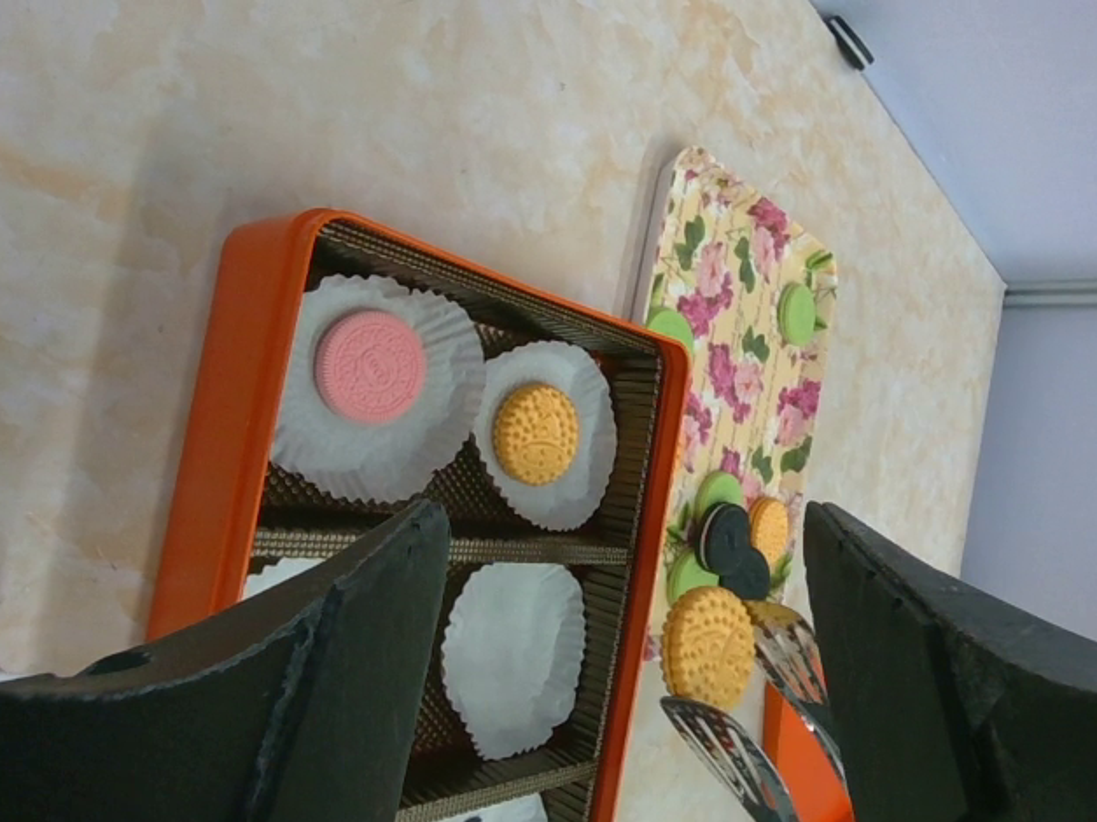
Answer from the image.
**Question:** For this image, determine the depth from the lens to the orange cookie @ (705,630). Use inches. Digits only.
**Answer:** 13.3

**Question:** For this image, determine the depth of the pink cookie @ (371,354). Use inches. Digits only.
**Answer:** 11.5

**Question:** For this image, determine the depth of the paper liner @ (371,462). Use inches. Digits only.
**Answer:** 11.8

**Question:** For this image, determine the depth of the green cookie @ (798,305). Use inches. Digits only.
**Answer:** 21.9

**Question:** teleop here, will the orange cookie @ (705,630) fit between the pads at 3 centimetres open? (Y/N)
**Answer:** N.

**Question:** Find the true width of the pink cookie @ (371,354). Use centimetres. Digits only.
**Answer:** 4.4

